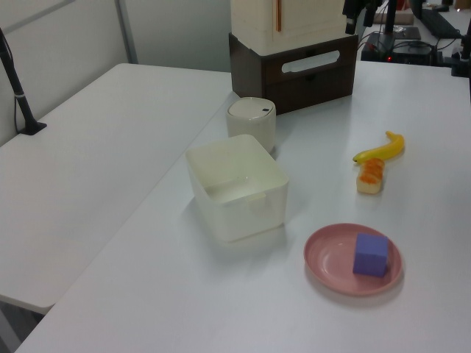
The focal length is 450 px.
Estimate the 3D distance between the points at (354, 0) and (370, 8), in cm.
12.2
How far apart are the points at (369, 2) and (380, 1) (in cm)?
5.9
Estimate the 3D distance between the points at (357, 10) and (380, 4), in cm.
11.4
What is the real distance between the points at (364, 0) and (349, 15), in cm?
5.2
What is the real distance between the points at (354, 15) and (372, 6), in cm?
11.4
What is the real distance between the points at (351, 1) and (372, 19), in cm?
12.8
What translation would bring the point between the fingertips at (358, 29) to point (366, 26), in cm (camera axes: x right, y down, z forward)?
2.8, -1.8, 2.7
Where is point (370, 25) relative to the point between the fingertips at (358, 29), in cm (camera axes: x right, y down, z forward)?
3.5, -1.8, 2.1
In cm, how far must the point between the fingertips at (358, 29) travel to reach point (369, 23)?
4.4
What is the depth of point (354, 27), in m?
1.04
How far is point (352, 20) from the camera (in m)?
1.03
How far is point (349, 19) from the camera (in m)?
1.03
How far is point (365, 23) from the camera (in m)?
1.11
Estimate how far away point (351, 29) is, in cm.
104.2
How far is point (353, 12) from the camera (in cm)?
100.5
